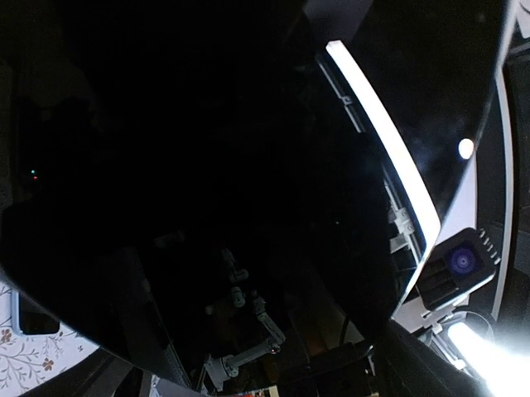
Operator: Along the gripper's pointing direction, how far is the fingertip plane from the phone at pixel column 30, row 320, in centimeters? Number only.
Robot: 7.4
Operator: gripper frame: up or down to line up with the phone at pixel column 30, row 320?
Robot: down
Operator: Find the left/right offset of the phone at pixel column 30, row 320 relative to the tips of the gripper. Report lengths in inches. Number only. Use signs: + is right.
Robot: -10.2
